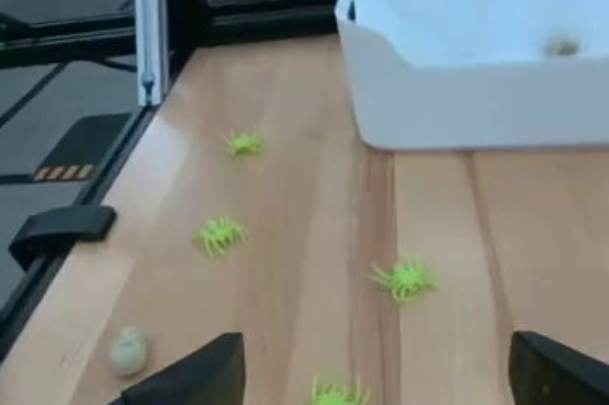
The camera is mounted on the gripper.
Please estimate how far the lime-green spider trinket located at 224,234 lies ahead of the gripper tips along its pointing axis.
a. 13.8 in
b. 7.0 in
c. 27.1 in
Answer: b
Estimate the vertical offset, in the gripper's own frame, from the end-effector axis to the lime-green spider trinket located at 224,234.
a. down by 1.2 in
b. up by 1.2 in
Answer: a
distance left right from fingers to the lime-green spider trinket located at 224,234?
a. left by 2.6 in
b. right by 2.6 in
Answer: a
